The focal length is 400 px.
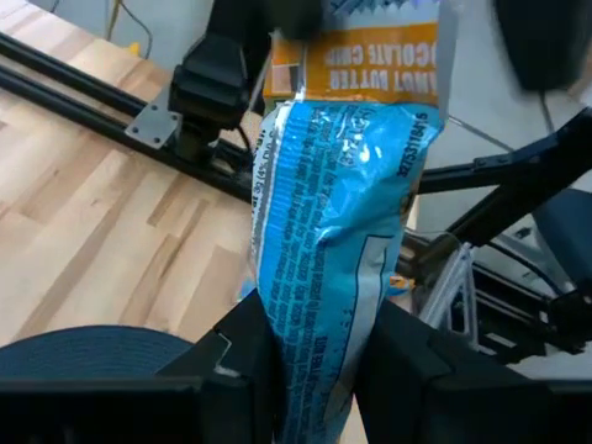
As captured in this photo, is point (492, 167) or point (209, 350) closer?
point (209, 350)

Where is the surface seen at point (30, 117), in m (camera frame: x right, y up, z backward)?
(-0.334, 0.131, -0.482)

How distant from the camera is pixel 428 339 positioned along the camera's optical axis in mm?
71

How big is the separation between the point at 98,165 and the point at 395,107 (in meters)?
0.49

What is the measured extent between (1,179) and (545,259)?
1.97 metres

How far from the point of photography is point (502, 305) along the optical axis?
1.962 feet

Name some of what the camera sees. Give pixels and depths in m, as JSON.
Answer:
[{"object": "blue-wrapped granola bar", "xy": [336, 234], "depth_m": 0.072}]

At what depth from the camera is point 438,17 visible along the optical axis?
0.07m

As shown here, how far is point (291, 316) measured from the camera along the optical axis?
77 millimetres

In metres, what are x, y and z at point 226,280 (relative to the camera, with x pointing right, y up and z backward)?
(-0.082, -0.069, -0.464)

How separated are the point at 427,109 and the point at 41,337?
40.2 cm

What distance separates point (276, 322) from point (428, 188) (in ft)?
1.36

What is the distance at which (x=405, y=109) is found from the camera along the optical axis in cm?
7.1

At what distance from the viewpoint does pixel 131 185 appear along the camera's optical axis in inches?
19.10

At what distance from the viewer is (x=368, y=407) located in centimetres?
7.9

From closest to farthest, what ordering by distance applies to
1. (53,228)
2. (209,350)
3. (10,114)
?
(209,350), (53,228), (10,114)

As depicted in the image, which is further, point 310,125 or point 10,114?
point 10,114

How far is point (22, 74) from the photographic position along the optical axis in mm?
497
